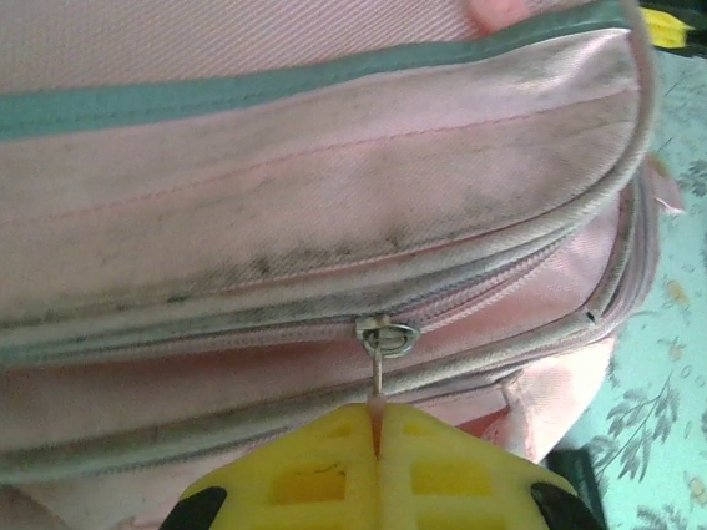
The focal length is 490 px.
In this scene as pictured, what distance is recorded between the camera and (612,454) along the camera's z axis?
0.828 ft

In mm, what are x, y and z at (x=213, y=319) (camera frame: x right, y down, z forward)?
(-26, 10, 93)

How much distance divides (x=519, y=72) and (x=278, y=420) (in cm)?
9.4

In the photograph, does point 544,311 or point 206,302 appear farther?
point 544,311

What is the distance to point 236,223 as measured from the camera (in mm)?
97

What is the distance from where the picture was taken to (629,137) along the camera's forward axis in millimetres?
105

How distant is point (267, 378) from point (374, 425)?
0.031 m

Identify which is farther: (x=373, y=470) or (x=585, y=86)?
(x=585, y=86)

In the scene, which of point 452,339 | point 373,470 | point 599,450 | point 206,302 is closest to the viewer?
point 373,470

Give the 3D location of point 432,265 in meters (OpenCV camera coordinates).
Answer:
(0.016, 0.000, 0.097)

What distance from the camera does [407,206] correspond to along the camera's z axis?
3.90 inches

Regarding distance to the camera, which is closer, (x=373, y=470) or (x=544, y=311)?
(x=373, y=470)

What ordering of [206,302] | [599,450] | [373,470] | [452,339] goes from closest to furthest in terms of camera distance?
1. [373,470]
2. [206,302]
3. [452,339]
4. [599,450]

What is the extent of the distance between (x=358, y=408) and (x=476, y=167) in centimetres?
5.5

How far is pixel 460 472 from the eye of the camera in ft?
0.235

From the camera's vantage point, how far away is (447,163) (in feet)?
0.338

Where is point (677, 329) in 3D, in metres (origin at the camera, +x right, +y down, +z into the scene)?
(0.202, 0.040, 0.294)

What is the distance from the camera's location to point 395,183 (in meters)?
0.101

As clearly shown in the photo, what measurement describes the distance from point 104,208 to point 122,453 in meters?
0.050

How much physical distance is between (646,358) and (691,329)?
0.047 metres

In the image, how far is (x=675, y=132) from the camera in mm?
357

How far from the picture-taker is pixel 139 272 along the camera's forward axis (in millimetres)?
93
